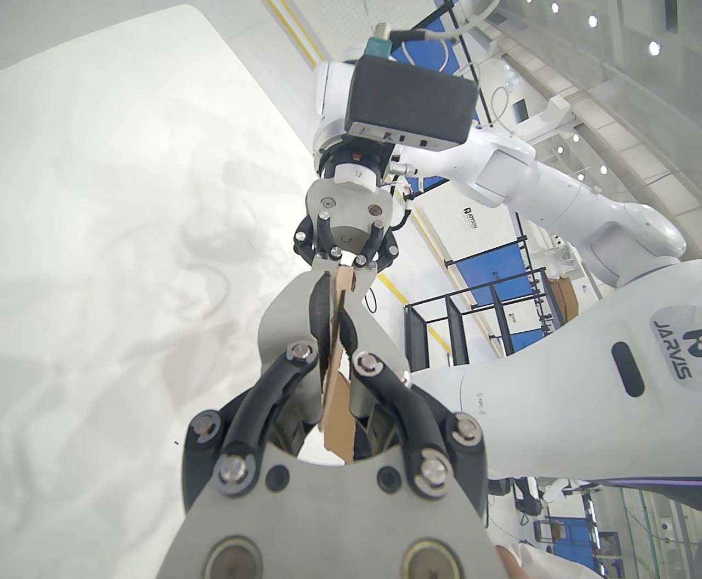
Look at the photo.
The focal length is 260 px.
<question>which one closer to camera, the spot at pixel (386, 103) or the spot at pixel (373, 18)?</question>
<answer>the spot at pixel (386, 103)</answer>
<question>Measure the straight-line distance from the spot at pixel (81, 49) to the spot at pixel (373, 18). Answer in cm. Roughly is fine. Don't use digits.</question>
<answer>two hundred seventy-five centimetres</answer>
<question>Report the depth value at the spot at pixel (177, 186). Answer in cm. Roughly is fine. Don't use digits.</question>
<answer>thirty-one centimetres</answer>
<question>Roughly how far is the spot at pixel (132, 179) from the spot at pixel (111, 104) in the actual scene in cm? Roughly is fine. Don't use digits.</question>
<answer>nine centimetres</answer>
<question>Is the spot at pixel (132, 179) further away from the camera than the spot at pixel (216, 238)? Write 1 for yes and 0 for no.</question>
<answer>0</answer>
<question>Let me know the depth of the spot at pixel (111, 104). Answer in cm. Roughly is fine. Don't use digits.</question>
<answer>twenty-seven centimetres</answer>
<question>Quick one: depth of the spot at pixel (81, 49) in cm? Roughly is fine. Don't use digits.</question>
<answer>twenty-five centimetres</answer>
